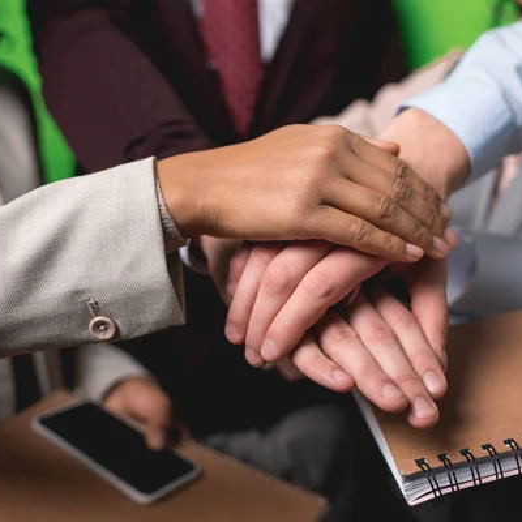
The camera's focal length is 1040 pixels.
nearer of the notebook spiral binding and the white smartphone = The notebook spiral binding
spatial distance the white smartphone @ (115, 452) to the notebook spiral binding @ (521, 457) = 0.316 metres
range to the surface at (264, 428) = 1.010 metres
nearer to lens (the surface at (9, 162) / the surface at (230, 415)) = The surface at (9, 162)
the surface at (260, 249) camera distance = 0.672 metres
